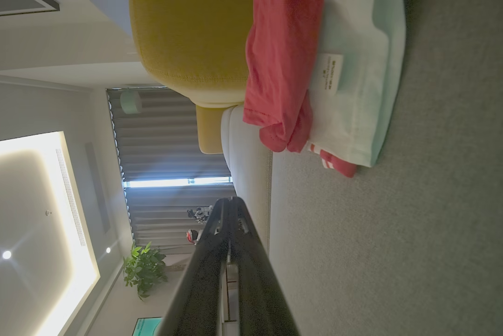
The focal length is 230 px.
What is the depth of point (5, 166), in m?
2.171
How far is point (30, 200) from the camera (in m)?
2.480
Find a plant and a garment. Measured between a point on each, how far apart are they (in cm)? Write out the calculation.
Plant: at (143, 264), depth ≈ 349.0 cm
Garment: at (282, 42), depth ≈ 15.5 cm
Difference in the image plane ≈ 184.1 cm
Depth difference = 349.0 − 15.5 = 333.5 cm
Straight-line distance = √(difference in the image plane² + depth difference²) = √(184.1² + 333.5²) = 380.9 cm
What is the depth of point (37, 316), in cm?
250.6
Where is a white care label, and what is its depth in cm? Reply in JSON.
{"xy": [329, 61], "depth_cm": 15.2}
